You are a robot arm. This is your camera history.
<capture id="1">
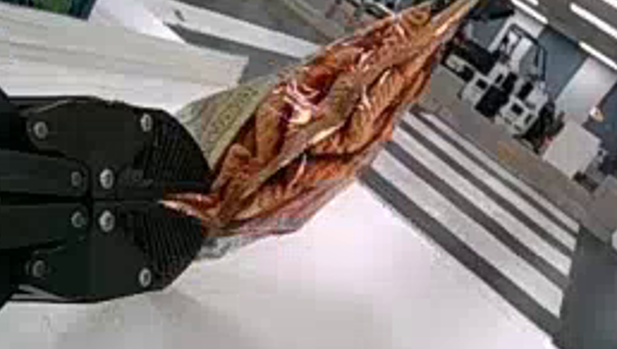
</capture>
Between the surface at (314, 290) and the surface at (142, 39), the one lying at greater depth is the surface at (142, 39).
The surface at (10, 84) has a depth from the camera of 0.463 m.
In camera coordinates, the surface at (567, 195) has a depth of 6.424 m.
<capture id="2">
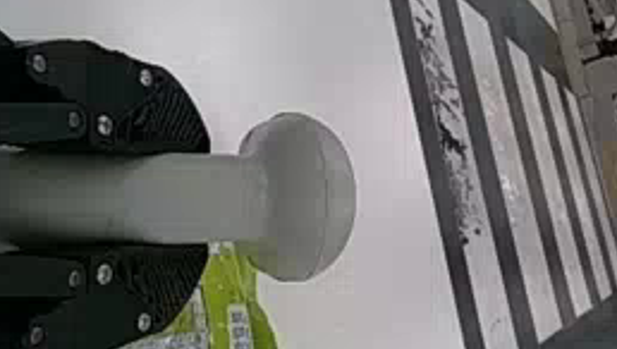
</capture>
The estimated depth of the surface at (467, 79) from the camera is 3.063 m.
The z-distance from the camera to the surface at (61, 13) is 0.321 m.
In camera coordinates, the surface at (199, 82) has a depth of 0.383 m.
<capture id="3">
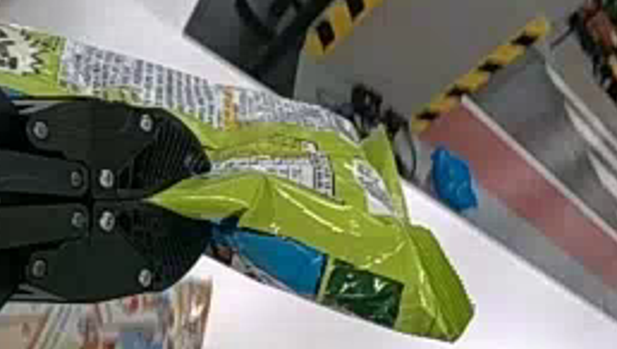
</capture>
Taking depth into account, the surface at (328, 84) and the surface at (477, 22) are 0.686 m apart.
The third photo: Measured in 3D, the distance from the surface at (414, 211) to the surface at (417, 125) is 1.902 m.
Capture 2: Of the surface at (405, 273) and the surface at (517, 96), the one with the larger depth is the surface at (517, 96).
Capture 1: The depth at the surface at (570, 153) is 8.028 m.
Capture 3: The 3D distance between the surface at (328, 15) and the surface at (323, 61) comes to 0.217 m.
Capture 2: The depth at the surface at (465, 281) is 2.334 m.
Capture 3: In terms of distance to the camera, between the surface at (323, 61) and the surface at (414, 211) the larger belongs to the surface at (323, 61).
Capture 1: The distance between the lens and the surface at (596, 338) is 2.904 m.
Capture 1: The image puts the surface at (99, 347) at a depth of 0.283 m.
